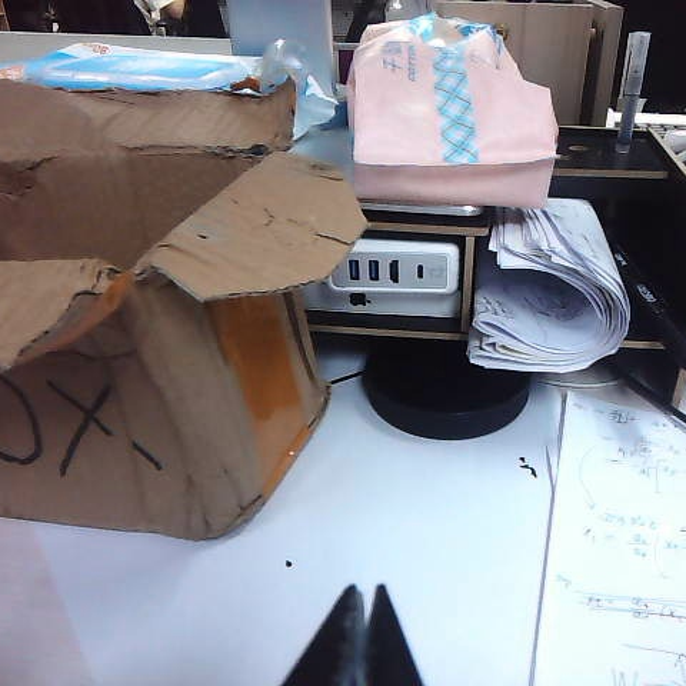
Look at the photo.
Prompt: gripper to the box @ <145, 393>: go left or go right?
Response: Left

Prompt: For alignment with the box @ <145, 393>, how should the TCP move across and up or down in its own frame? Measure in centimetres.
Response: Left by 10.3 centimeters, down by 6.5 centimeters

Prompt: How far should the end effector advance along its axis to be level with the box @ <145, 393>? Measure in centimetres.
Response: 13.7 centimeters

